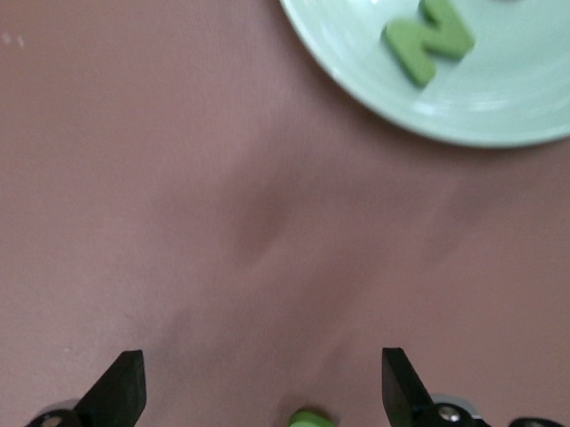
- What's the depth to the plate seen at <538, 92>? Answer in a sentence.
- The plate seen at <538, 92> appears at a camera distance of 0.177 meters.
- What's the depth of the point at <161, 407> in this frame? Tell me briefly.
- The point at <161, 407> sits 0.225 meters from the camera.
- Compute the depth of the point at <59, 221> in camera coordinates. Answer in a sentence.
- The camera's distance to the point at <59, 221> comes out to 0.206 meters.
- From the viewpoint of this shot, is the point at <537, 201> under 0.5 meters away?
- yes
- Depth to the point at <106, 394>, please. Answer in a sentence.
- Measured from the camera, the point at <106, 394> is 0.119 meters away.
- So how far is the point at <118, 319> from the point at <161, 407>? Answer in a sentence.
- The real-world distance between the point at <118, 319> and the point at <161, 407> is approximately 0.056 meters.
